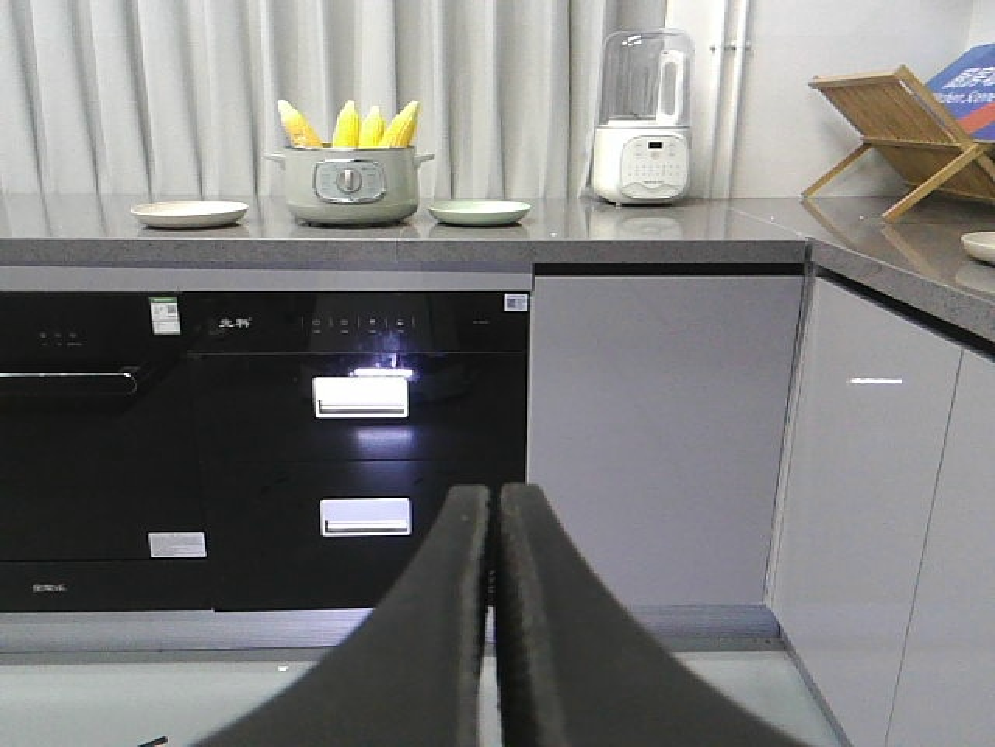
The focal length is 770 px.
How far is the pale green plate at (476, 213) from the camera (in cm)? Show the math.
Real size ≈ 17.7 cm
Opposite edges: (429, 213), (527, 213)
Size in the image = 527 − 429 = 98 px
Depth = focal length × real size ÷ size in the image = 770 × 17.7 ÷ 98 = 139.1 cm
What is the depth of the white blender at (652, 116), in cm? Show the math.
Real size ≈ 21.4 cm
Opposite edges: (598, 116), (690, 117)
Size in the image = √((690 − 598)² + (117 − 116)²) = 92 px
Depth = focal length × real size ÷ size in the image = 770 × 21.4 ÷ 92 = 179.1 cm
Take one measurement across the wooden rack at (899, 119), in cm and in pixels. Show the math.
Real size ≈ 25.7 cm
Opposite edges: (899, 67), (899, 217)
Size in the image = 217 − 67 = 150 px
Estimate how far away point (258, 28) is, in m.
1.724
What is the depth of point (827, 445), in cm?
122.4
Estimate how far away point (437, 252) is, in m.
1.258
